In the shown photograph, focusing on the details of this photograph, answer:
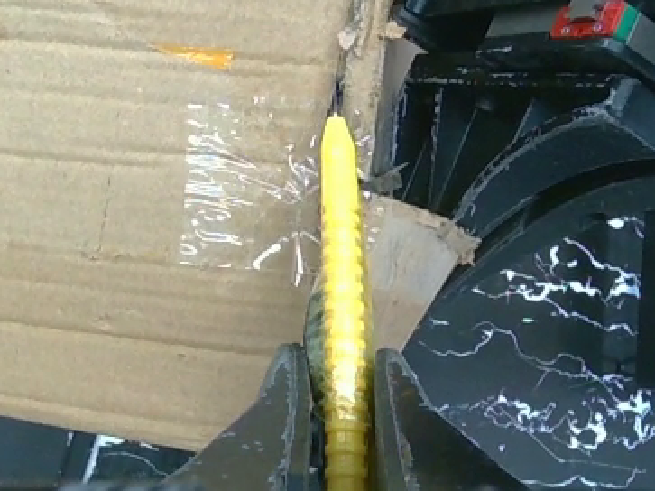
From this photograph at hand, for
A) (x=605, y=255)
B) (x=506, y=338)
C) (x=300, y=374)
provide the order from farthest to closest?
(x=605, y=255) → (x=506, y=338) → (x=300, y=374)

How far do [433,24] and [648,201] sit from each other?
0.082 m

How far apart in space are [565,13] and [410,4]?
0.063 m

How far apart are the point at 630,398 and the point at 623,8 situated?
20.66 inches

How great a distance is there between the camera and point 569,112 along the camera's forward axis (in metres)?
0.162

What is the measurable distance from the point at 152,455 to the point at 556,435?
0.319 meters

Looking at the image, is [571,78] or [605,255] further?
[605,255]

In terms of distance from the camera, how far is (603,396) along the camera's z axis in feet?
1.915

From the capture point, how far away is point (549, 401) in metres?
0.559

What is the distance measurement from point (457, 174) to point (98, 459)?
0.303m

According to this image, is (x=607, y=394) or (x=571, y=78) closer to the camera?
(x=571, y=78)

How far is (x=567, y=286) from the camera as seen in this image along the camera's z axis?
1.912 feet

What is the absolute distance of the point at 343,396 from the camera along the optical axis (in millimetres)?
121

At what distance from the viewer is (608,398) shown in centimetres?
58.6

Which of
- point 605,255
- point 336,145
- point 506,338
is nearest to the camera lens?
point 336,145

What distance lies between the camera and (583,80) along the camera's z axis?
16.2cm

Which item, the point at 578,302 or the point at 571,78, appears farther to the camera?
the point at 578,302

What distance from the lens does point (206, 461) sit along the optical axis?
3.37 inches

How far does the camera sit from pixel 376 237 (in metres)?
0.177

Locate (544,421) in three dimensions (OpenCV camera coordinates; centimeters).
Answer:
(17.3, 14.1, 55.4)

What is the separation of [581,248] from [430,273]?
0.449 m

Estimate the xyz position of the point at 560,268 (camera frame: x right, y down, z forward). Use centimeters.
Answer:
(19.4, 1.9, 58.1)

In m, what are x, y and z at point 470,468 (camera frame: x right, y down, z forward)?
(0.017, 0.026, 0.081)
